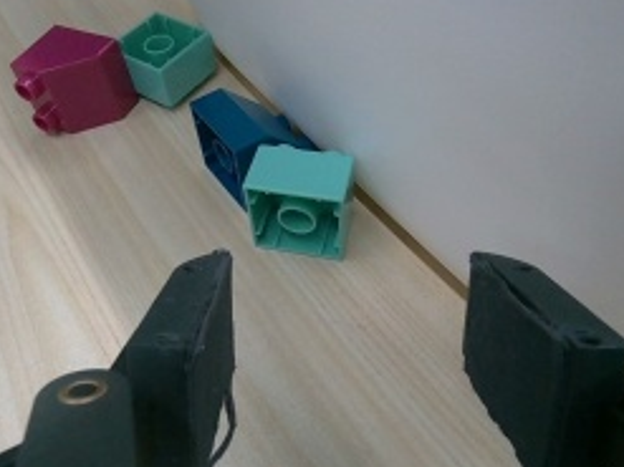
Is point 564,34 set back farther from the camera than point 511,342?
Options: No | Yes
Yes
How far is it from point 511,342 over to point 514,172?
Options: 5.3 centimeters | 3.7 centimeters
5.3 centimeters
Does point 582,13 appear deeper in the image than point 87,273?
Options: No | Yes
No
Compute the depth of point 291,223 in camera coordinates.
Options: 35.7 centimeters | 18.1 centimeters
18.1 centimeters
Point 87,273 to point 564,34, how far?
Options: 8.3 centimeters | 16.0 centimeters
16.0 centimeters
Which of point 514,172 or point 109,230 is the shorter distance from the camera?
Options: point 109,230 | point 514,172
point 514,172
